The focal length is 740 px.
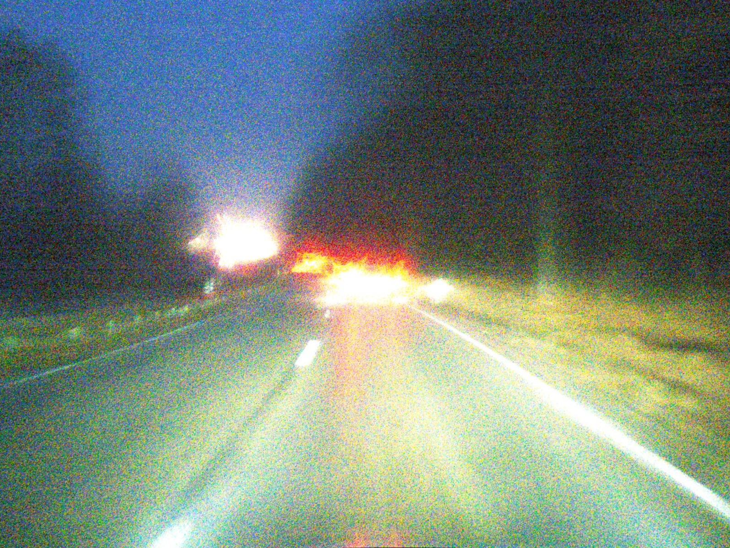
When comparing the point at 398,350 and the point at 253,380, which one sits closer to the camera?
the point at 253,380

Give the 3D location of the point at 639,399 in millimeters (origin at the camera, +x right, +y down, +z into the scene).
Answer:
(3022, 1316, 7988)

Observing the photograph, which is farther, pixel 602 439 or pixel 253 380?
pixel 253 380

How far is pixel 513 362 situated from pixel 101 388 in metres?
6.60

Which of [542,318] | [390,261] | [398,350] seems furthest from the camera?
[390,261]

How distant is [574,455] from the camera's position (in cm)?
646

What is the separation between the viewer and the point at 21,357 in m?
12.8

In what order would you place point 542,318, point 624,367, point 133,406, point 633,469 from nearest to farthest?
1. point 633,469
2. point 133,406
3. point 624,367
4. point 542,318

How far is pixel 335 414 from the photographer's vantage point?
322 inches

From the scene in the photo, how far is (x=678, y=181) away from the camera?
1598 centimetres

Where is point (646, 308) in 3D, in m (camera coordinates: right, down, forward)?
(7.01, 0.83, 18.07)

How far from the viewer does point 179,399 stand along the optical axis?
9214mm

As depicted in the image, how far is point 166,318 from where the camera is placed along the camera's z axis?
23234 millimetres

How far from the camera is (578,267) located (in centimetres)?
2556

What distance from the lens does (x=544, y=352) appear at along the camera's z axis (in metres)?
12.6

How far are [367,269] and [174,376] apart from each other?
1738 centimetres

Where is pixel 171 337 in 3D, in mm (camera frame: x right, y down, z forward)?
(-4694, 1479, 18131)

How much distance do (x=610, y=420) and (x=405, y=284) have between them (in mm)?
20282

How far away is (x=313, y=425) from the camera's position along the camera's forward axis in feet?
25.4

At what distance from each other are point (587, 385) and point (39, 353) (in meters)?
9.73

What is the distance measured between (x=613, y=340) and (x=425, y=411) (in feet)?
22.4

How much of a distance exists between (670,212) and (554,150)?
7386 millimetres

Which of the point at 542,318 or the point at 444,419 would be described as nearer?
the point at 444,419
